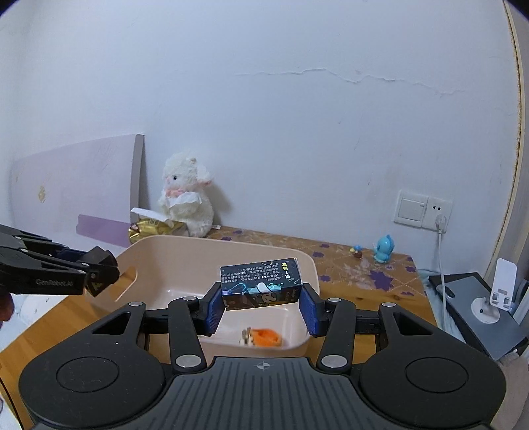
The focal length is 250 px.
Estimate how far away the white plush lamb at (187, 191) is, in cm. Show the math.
Physical span ≈ 17.6 cm
Edges: (183, 222), (193, 157)
Span in pixels = √((193 - 183)² + (222 - 157)²) = 66 px
Depth = focal length · physical span / span in pixels = 250 · 17.6 / 66 = 66.7 cm
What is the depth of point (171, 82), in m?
0.626
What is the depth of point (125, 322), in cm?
8.0
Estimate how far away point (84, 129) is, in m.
0.786
